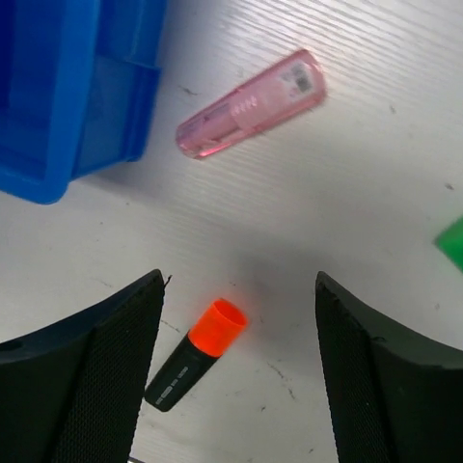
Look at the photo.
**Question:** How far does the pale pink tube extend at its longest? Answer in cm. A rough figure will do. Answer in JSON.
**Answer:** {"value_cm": 8}

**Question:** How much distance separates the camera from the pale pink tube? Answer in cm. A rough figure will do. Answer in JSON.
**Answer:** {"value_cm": 18}

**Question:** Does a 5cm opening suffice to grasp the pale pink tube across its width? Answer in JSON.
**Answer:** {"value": true}

